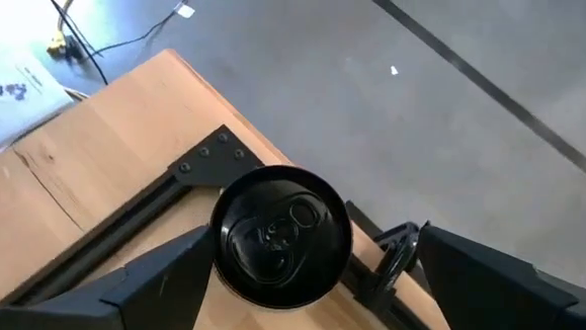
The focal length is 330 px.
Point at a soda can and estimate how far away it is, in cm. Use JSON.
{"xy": [281, 236], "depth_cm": 12.1}
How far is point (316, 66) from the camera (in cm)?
145.2
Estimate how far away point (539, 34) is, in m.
1.699
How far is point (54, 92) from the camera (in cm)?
107.8
